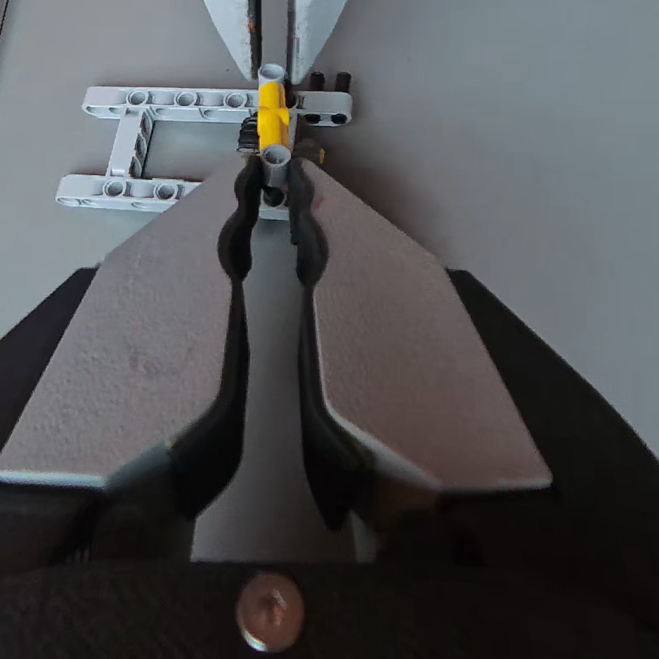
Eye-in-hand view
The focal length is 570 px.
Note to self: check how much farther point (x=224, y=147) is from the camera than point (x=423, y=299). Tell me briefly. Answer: It's 0.080 metres farther away.
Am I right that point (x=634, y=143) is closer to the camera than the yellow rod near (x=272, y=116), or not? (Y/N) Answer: N
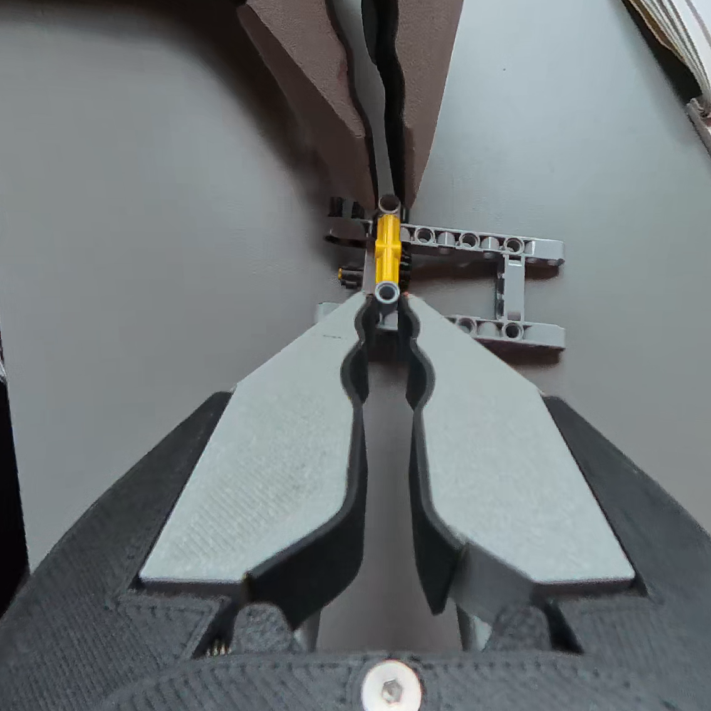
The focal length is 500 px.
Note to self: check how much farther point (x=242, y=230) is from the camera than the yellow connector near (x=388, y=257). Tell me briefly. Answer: It's 0.046 metres farther away.
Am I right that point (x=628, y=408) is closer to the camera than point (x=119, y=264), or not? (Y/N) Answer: Y
